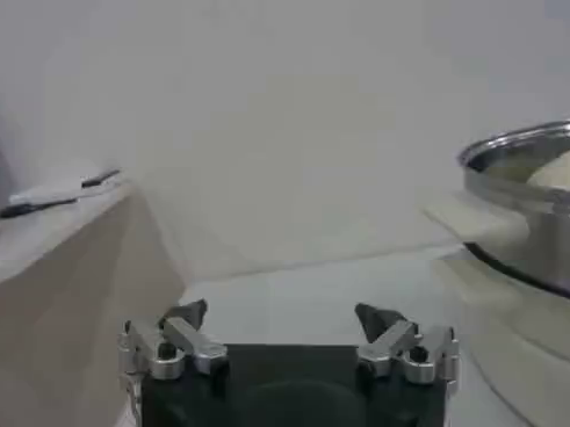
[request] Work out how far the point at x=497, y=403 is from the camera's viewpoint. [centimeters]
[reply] 36.6 centimeters.
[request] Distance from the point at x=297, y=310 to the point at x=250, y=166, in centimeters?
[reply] 25.3 centimeters.
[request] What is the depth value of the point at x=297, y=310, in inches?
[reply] 22.5 inches.
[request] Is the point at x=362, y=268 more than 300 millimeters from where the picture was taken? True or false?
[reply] True.
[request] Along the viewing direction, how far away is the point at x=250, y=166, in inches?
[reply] 25.8 inches.
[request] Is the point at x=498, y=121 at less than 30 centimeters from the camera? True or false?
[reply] False.
